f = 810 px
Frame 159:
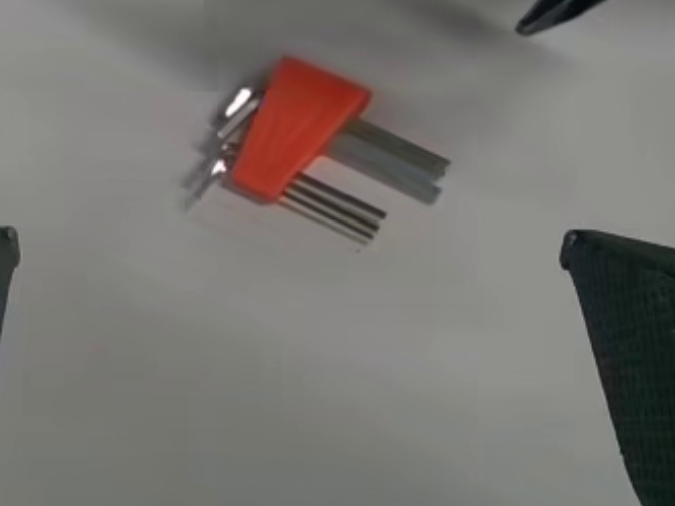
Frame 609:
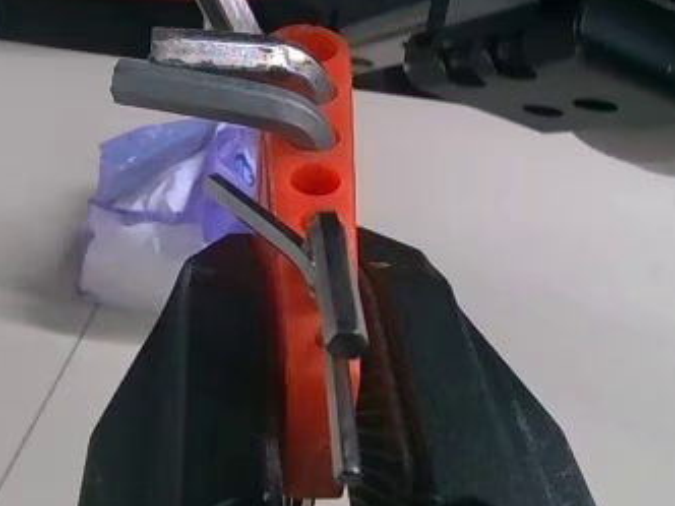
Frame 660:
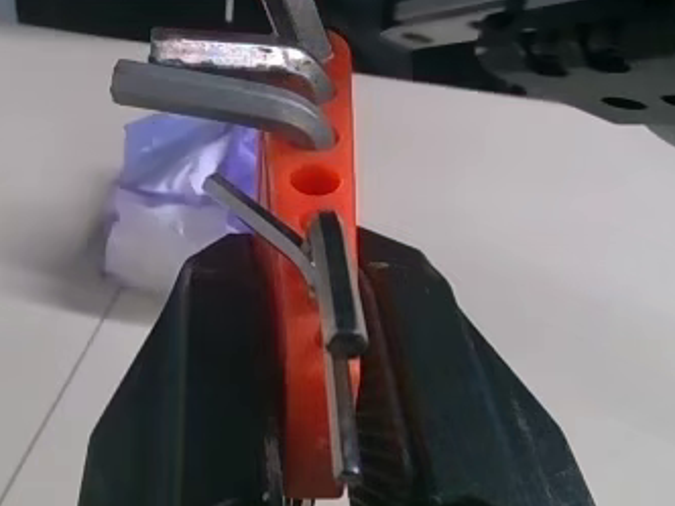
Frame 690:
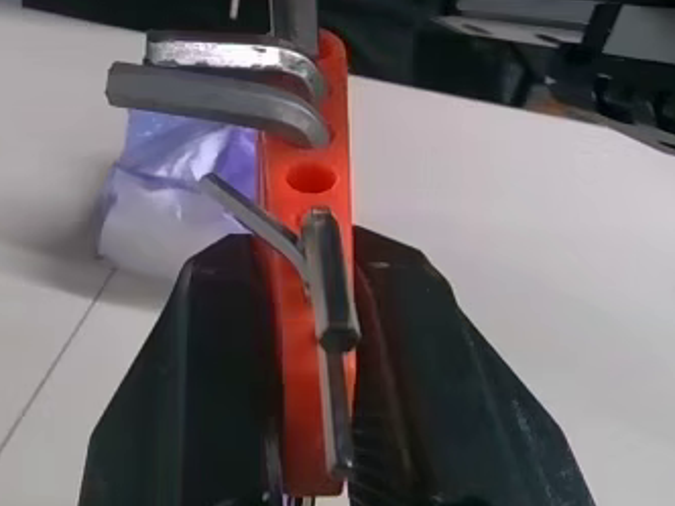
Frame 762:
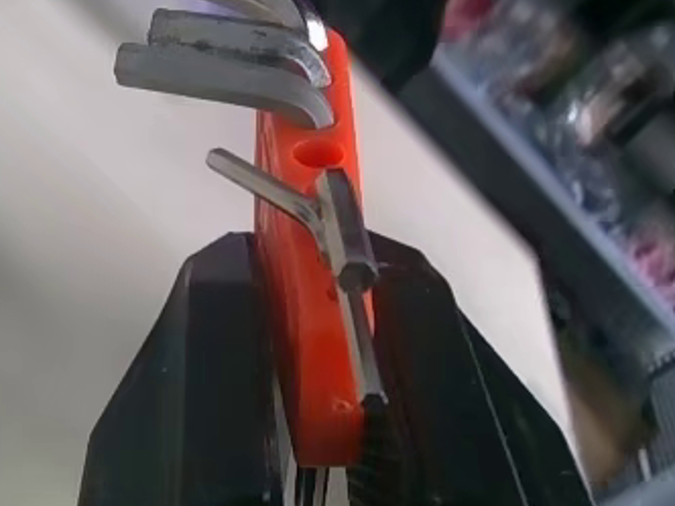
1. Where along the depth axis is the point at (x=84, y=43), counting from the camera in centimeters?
32.2 cm.
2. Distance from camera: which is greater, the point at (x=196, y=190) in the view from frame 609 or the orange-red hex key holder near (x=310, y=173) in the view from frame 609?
The point at (x=196, y=190) in the view from frame 609.
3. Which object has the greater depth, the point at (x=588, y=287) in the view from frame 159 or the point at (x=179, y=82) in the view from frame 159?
The point at (x=179, y=82) in the view from frame 159.
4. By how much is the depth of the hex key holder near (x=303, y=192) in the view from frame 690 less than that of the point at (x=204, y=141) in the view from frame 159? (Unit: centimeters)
14.6 cm.
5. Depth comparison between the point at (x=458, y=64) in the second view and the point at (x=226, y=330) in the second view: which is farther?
The point at (x=458, y=64) in the second view.
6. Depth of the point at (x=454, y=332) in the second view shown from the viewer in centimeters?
7.5 cm.
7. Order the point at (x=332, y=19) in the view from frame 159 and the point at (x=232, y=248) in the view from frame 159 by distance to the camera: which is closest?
The point at (x=232, y=248) in the view from frame 159.
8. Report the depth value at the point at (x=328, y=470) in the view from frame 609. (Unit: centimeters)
7.1 cm.
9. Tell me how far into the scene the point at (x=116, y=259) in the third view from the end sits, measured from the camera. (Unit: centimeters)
37.0 cm.
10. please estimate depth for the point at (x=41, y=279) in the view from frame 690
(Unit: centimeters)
36.0 cm.
